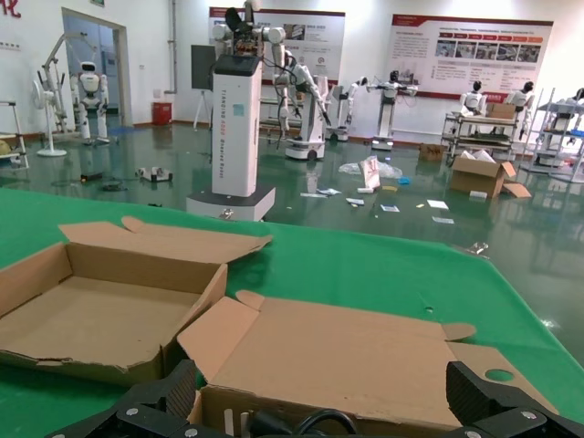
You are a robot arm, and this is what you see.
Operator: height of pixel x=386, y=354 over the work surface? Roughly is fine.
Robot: 3 cm
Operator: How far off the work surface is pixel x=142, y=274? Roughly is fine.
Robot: 2 cm
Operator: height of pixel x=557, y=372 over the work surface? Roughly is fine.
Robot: 0 cm
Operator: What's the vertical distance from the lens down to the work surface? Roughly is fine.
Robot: 29 cm
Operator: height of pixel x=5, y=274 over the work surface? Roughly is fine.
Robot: 5 cm
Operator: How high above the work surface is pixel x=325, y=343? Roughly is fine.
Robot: 3 cm
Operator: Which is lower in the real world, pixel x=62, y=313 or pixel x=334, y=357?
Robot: pixel x=62, y=313
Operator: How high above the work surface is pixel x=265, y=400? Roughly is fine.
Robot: 6 cm
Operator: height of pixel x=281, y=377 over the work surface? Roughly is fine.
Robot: 5 cm
